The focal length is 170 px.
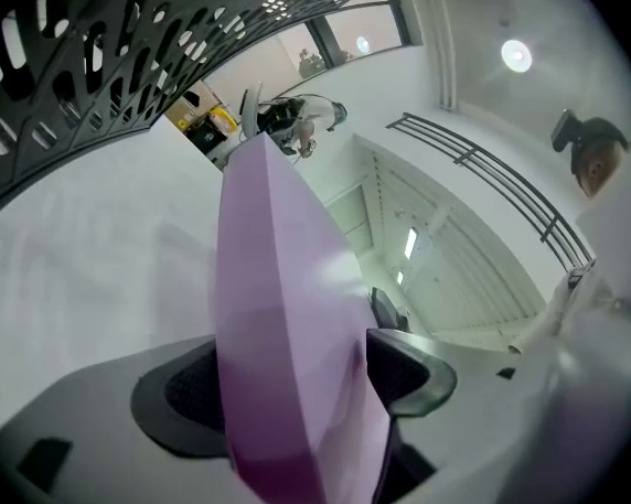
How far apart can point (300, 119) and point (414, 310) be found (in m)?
6.51

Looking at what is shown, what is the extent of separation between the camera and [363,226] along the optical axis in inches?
214.87

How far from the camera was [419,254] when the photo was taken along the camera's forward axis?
381.0 cm

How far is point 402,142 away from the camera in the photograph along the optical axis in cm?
222.5

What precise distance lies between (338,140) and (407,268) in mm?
4201

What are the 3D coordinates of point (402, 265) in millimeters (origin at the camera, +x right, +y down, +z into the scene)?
(2921, 447, 5312)

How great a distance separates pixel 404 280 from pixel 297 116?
19.284ft

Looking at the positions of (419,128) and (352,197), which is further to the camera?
(352,197)

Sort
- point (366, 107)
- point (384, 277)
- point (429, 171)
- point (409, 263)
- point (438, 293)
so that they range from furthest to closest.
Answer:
1. point (384, 277)
2. point (409, 263)
3. point (438, 293)
4. point (366, 107)
5. point (429, 171)

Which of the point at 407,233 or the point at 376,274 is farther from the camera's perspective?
the point at 376,274

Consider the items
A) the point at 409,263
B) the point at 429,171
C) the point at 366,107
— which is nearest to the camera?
the point at 429,171

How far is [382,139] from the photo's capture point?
2423mm

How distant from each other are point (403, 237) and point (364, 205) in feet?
4.62

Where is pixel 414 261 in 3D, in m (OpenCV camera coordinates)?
(2.770, 0.280, 4.340)

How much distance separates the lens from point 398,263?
5.57m

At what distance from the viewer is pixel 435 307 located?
13.727ft

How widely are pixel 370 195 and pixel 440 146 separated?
2226mm

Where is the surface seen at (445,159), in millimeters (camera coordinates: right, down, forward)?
(1804, -1260, 1816)

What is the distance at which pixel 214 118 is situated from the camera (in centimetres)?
148.3

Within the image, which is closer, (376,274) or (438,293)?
(438,293)

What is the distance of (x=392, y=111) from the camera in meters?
2.63

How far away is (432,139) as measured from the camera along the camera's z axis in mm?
2279

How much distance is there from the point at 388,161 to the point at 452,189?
5.291 feet
